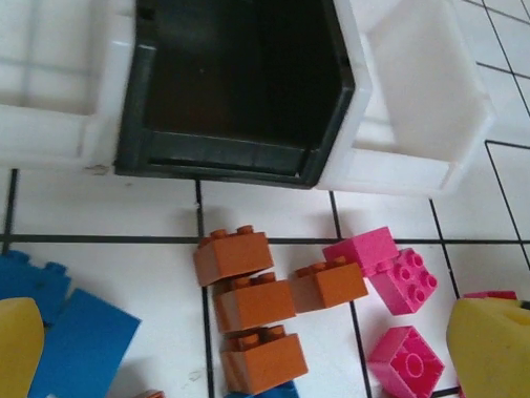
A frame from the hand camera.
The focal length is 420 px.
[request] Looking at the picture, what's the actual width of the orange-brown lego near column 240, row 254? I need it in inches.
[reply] Just about 0.9 in.
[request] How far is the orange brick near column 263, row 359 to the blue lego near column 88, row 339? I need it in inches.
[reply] I'd say 3.2 in.
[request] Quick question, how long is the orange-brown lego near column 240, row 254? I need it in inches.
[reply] Approximately 1.6 in.
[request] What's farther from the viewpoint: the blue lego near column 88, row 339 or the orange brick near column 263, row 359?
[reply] My answer is the orange brick.
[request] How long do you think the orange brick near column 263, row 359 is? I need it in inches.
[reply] 1.6 in, roughly.
